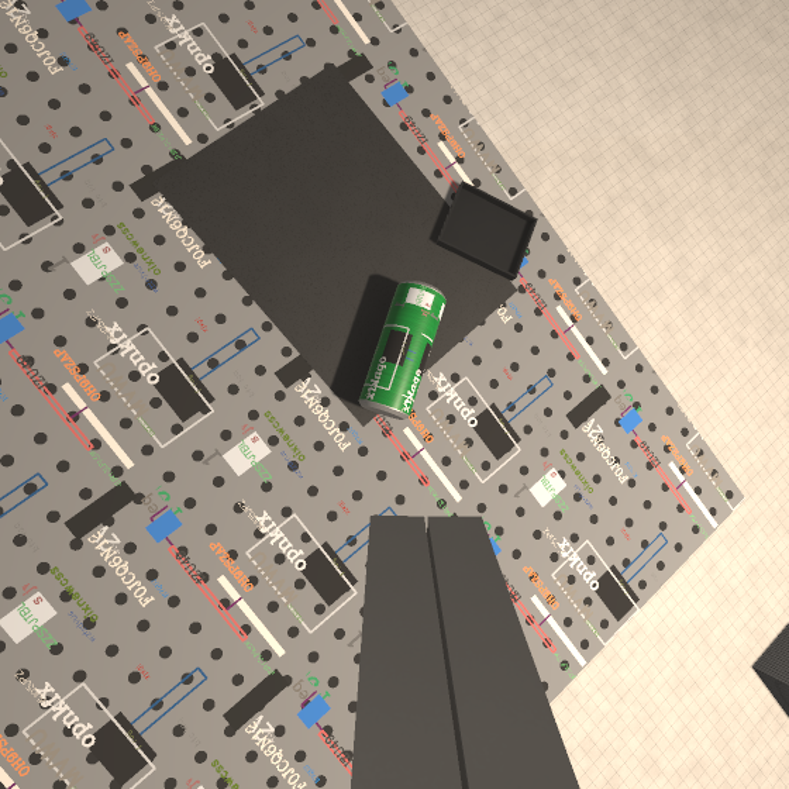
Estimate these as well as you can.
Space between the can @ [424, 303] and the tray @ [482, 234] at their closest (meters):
0.065
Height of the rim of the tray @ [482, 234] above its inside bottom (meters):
0.009
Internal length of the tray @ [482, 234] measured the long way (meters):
0.093
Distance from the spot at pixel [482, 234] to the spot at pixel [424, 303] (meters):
0.138
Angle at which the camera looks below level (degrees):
77
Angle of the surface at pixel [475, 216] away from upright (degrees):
90
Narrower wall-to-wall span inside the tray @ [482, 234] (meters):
0.072
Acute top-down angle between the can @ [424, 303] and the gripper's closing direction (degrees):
72
